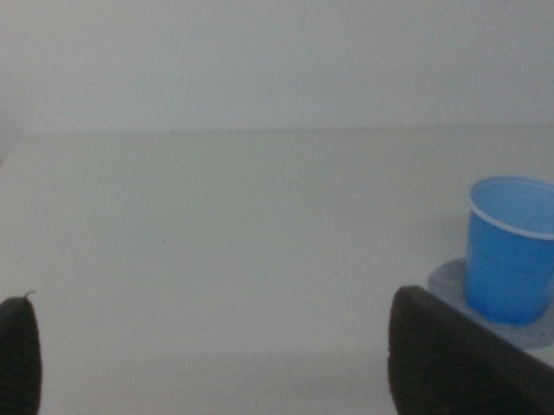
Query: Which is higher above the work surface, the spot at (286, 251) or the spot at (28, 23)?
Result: spot at (28, 23)
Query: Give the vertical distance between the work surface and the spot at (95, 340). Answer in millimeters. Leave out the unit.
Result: 0
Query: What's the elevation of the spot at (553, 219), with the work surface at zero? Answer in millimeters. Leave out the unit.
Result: 67
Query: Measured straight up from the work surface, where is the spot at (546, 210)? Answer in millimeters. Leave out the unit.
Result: 69
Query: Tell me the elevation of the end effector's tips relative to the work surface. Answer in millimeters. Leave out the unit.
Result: 179
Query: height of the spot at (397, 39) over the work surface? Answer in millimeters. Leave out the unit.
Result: 96
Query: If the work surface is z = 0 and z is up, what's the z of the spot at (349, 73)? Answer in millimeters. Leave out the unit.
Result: 59
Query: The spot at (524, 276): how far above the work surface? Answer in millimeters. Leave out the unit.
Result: 48
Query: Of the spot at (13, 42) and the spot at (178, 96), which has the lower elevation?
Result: spot at (178, 96)
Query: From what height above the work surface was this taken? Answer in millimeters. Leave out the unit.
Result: 263
